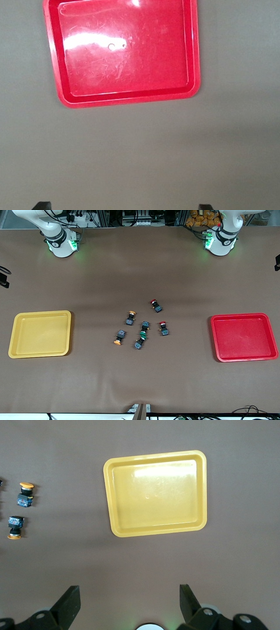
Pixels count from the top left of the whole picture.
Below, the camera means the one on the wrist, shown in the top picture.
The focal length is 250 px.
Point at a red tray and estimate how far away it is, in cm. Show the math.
Pixel: (62, 90)
Edges: (50, 50), (198, 33)
Span in the image = √((198 − 50)² + (50 − 33)²) = 149 px
Real span ≈ 33.3 cm
Depth = focal length × real span ÷ span in the image = 250 × 33.3 ÷ 149 = 55.9 cm
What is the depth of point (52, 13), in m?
0.553
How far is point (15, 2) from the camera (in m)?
0.564
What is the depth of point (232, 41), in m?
0.570
